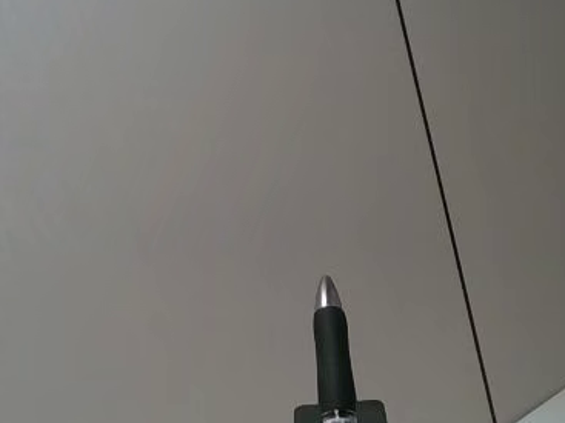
Question: I'd like the distance from the camera to the held pen near (x=331, y=368). Tell me briefly.
Answer: Its depth is about 0.169 metres.

Question: Along the viewing direction, how far away is the surface at (x=413, y=109)? Tell me briefly.
Answer: About 0.500 metres from the camera.

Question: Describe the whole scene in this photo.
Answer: A pen with a black grip and a silver tip points up from the bottom of the view, with dark gripper parts on either side of it. Behind it is a plain grey surface crossed by a thin dark line on the right. A small pale area shows in the bottom right corner.

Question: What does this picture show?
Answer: It shows a black and silver pen held at the bottom of the view in front of a plain grey surface with a thin dark line across it.

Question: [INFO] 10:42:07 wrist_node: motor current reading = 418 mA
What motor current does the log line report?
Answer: 418 mA

Question: What is the direct line distance between the held pen near (x=331, y=368) and the surface at (x=437, y=239)? Tell me briefly.
Answer: Roughly 0.362 metres in a straight line.

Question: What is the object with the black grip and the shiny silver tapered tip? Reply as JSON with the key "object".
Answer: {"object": "pen"}

Question: Where along the depth axis is the surface at (x=391, y=277), counting from the camera? Tell me briefly.
Answer: 0.488 metres, roughly.

